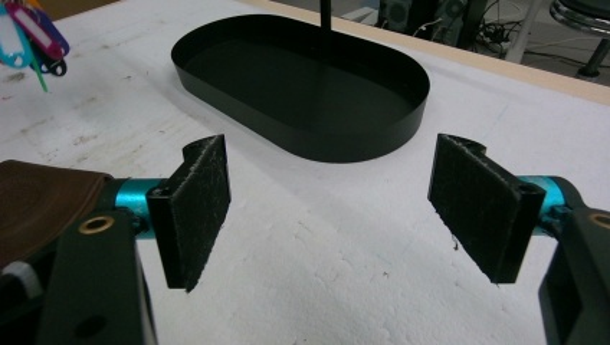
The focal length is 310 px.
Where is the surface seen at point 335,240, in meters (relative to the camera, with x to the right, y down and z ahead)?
(0.020, 0.044, 0.200)

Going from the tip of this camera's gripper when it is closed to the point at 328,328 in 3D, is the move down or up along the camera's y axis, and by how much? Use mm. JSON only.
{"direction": "down", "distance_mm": 76}

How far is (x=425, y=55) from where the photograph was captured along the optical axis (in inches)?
14.22

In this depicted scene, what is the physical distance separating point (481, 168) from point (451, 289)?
0.380 feet

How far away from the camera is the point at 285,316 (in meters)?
0.169

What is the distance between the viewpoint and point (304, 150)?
0.814ft

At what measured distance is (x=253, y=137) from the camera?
27.8cm

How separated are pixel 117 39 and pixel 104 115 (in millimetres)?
213

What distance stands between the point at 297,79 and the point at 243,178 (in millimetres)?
148

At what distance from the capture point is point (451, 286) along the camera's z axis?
6.83 inches

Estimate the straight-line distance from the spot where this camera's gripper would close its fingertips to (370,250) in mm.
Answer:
96

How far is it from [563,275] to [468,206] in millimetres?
28

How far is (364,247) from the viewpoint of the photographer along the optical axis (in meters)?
0.194

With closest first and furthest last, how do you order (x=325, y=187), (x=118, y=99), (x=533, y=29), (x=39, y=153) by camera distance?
(x=325, y=187) → (x=39, y=153) → (x=118, y=99) → (x=533, y=29)

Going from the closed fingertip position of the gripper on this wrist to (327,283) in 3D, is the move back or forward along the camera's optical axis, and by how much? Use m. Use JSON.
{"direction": "forward", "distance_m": 0.068}

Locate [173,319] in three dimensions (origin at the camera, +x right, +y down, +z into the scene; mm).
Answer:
(-73, 82, 173)

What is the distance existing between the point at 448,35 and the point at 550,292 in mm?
1715

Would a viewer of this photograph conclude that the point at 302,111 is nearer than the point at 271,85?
Yes

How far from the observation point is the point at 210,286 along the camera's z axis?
184 mm

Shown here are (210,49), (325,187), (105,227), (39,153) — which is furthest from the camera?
(210,49)

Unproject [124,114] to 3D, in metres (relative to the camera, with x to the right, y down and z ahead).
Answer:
(-0.186, -0.060, 0.321)

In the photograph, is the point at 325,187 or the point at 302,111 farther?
the point at 302,111

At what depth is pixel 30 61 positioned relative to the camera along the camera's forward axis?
264mm

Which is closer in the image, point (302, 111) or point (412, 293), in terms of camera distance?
point (412, 293)

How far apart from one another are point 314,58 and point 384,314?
0.963ft

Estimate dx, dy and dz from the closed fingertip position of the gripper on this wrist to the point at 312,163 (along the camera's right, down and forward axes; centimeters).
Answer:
(-0.2, -1.4, 13.8)

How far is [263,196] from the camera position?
0.230 m
